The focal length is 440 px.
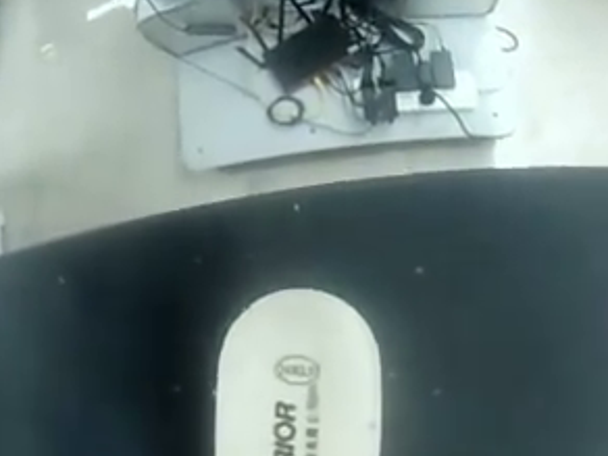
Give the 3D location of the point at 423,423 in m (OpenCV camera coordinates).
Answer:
(0.090, 0.140, 0.292)

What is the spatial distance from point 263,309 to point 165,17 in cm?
90.0

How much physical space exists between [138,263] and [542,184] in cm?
31.8

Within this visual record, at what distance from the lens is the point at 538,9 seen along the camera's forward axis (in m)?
0.98

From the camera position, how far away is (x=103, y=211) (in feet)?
3.83

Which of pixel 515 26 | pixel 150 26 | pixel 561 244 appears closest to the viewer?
pixel 561 244

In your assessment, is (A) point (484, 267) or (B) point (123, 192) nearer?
(A) point (484, 267)

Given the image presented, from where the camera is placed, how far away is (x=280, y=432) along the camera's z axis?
159mm

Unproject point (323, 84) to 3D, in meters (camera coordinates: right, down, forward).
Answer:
(0.046, -0.336, 0.983)

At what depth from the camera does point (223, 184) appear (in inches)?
43.06

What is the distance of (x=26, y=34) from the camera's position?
1.31 metres

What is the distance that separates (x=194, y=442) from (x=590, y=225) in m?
0.36

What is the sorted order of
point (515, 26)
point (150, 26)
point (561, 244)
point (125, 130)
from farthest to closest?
point (125, 130) > point (515, 26) > point (150, 26) > point (561, 244)

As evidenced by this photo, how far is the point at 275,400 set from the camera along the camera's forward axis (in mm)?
162

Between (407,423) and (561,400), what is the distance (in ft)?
0.40

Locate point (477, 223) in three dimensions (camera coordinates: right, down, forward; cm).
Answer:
(12.2, -0.7, 29.4)

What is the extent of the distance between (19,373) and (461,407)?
423mm

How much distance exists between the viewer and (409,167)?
1003 millimetres

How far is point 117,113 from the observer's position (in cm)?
118.1

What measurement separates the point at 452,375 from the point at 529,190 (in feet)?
0.48

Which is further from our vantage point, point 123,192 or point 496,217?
point 123,192

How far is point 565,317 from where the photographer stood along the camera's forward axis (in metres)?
0.28

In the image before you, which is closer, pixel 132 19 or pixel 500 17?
pixel 500 17
